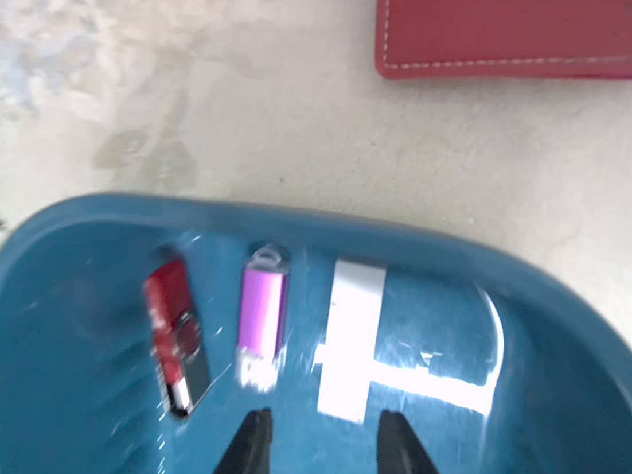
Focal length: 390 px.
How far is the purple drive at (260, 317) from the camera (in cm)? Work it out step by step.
Physical size ≈ 1.7 cm
Edge pixels: (240, 316), (283, 320)
Size in the image = √((283 - 240)² + (320 - 316)²) = 43 px
Distance = focal length × physical size / size in the image = 390 × 1.7 / 43 = 15.4 cm
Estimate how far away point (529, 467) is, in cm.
12.7
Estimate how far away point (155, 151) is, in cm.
15.7
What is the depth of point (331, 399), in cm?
15.5
